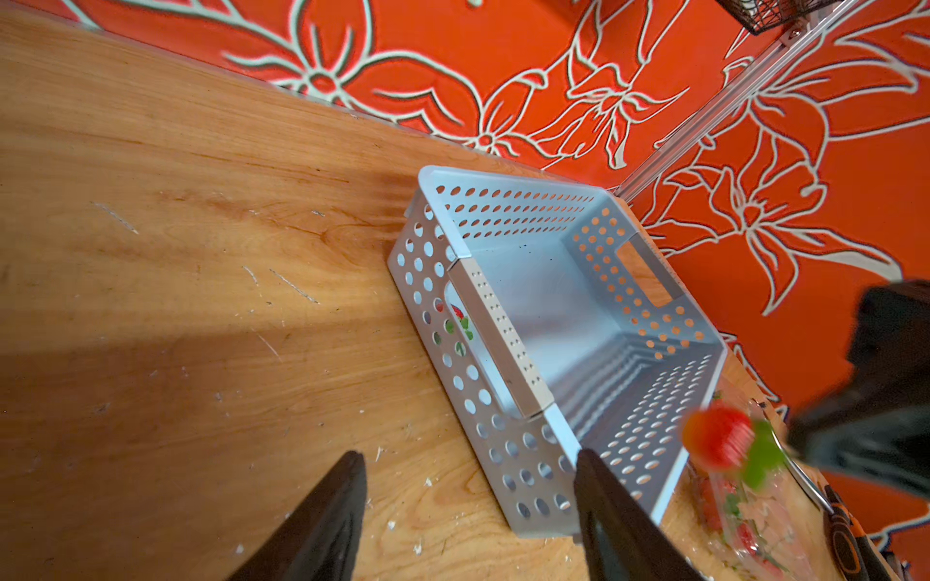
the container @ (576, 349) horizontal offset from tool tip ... 10.5 cm right
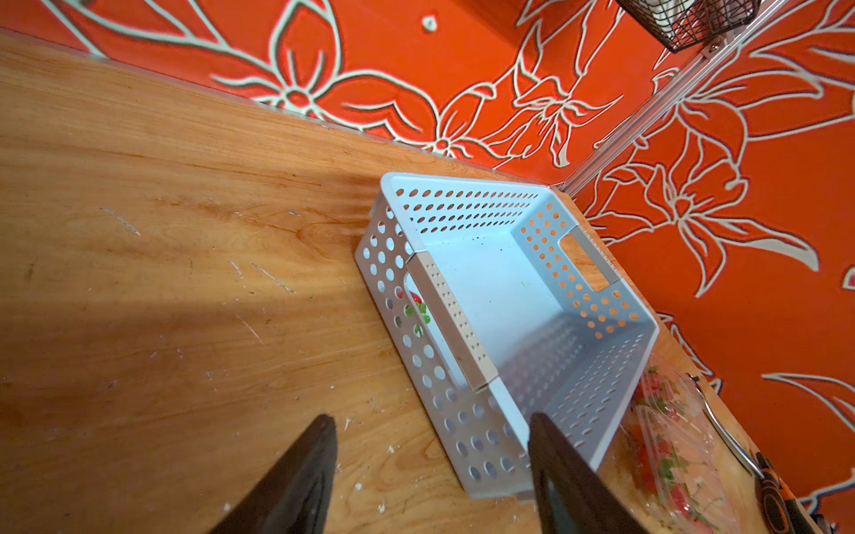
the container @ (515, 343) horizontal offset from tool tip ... 8.5 cm right
